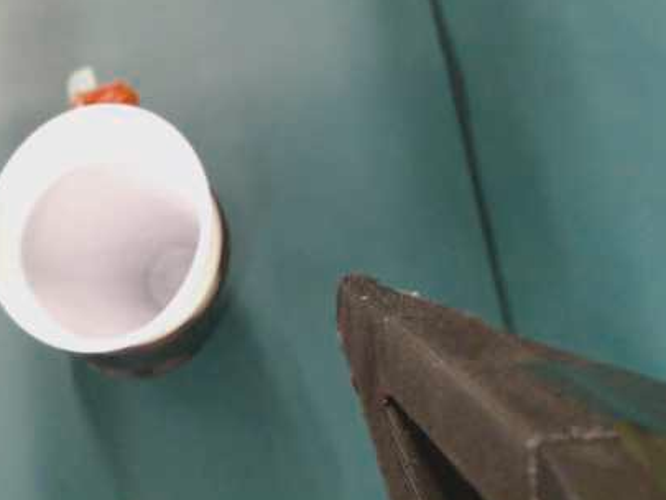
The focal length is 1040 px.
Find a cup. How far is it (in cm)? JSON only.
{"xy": [104, 239], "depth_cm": 37.9}
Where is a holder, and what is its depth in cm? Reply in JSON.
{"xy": [166, 344], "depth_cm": 35.4}
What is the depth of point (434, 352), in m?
0.09
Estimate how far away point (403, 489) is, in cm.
10.7
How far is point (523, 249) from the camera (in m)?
0.41
